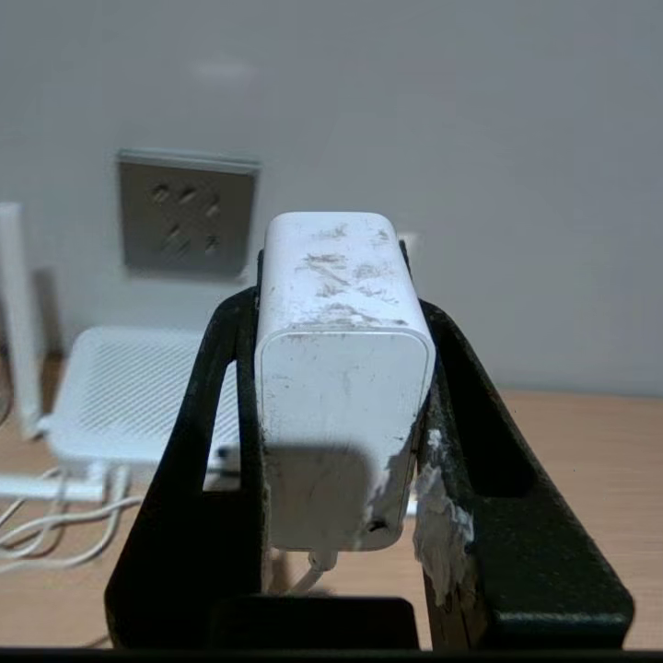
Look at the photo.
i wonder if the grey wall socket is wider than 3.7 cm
Yes
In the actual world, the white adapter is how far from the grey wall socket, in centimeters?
32.9 cm
